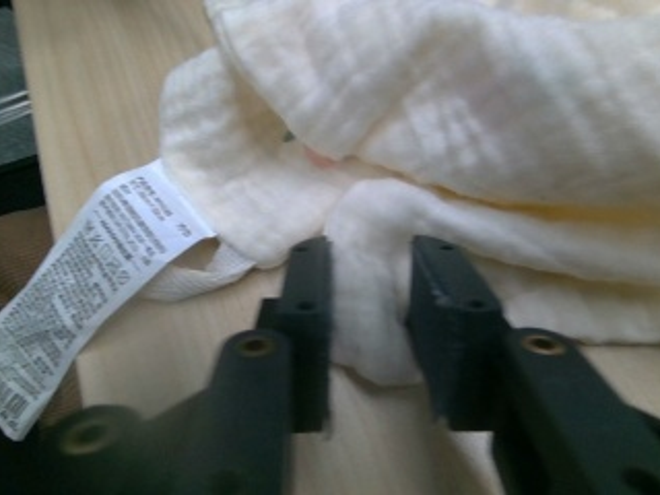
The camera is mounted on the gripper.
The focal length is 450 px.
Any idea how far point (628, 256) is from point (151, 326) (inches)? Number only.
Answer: 4.6
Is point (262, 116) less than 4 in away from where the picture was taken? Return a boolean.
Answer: False
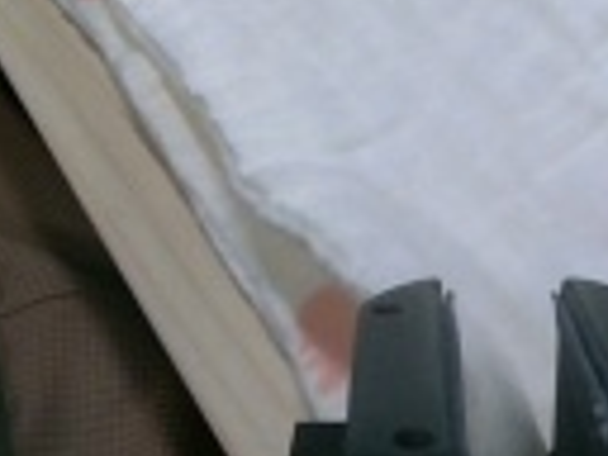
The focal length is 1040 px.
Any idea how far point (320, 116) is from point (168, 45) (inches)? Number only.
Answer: 1.4
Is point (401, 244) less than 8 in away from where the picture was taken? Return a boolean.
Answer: True
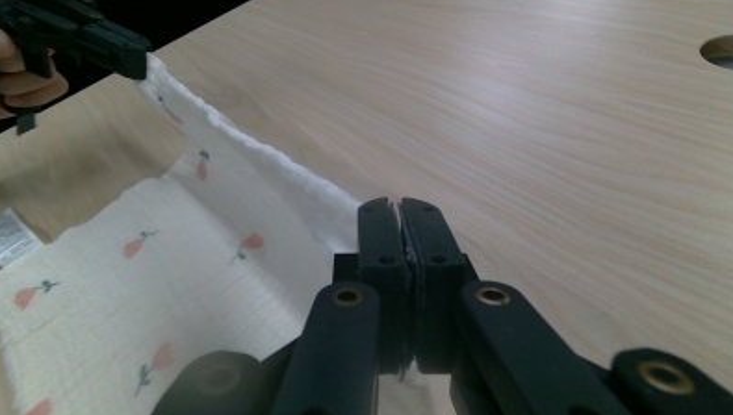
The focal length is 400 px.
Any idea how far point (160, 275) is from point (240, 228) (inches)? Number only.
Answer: 2.3
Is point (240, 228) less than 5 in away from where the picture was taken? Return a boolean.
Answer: False
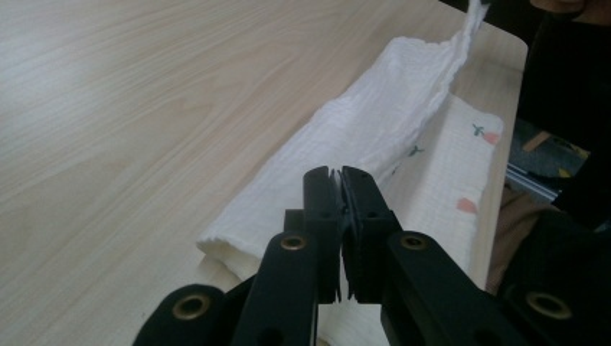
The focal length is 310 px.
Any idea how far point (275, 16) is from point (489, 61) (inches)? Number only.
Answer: 10.9
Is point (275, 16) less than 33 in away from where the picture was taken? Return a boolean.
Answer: True
